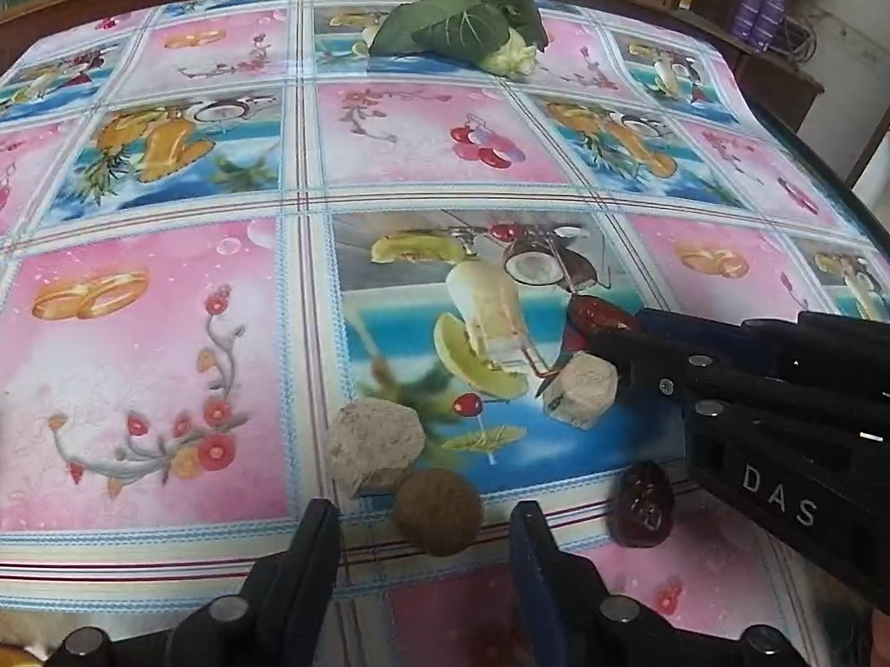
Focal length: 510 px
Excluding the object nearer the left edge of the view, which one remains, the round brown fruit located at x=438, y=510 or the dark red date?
the dark red date
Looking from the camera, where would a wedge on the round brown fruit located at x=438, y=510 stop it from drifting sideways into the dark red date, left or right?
right
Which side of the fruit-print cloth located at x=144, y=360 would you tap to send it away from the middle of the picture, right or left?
right
